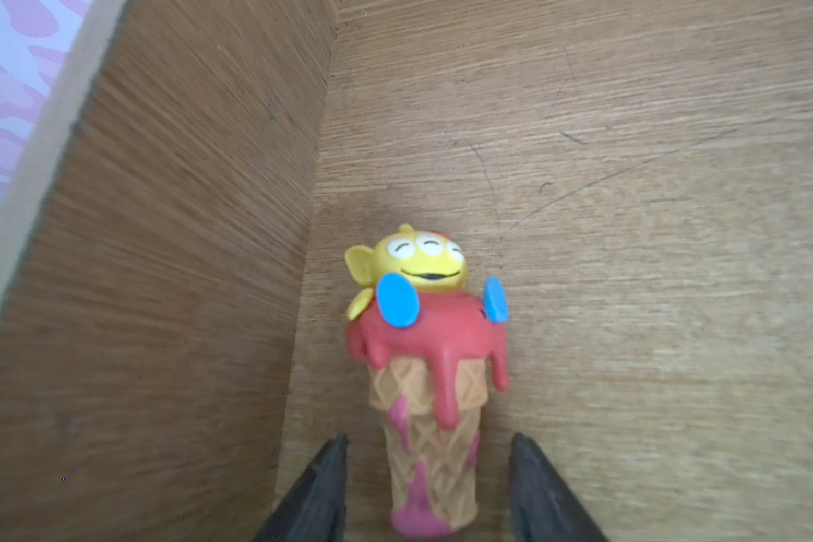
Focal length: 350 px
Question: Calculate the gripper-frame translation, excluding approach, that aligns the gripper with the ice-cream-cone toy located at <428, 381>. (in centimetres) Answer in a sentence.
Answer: 0.0 cm to the right and 3.1 cm up should do it.

